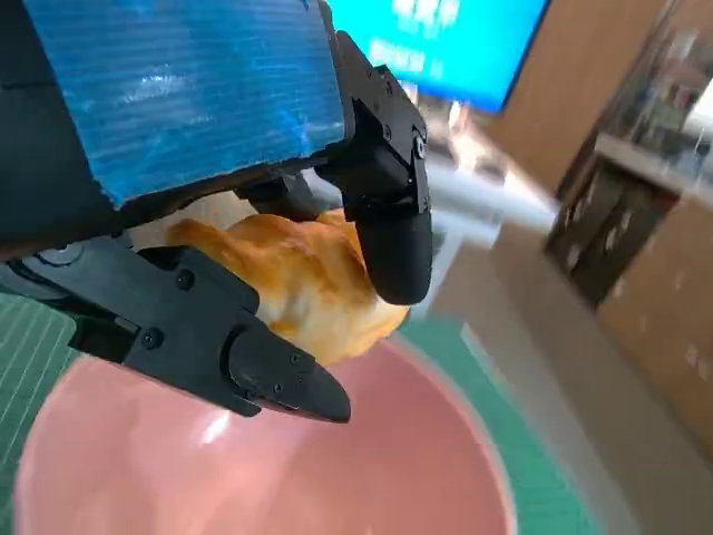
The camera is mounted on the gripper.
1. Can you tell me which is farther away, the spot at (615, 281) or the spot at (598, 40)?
the spot at (598, 40)
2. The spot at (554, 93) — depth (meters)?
3.15 m
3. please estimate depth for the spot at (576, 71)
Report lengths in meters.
3.02 m
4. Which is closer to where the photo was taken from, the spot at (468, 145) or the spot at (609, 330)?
the spot at (468, 145)
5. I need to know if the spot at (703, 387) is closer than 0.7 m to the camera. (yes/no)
no
